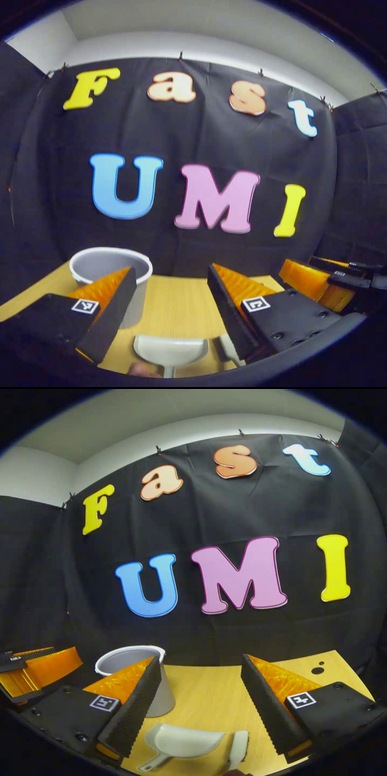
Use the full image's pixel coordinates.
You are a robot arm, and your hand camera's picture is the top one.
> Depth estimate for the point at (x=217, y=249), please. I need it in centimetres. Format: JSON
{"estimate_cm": 53.6}
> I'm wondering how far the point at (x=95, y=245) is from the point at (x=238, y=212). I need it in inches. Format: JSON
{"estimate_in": 19.5}
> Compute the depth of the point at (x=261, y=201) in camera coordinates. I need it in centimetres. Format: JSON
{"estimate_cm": 53.8}
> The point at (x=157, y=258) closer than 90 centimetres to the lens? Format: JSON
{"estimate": true}
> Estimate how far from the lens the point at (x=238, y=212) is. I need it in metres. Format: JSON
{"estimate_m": 0.526}
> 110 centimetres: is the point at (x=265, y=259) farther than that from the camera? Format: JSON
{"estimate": false}
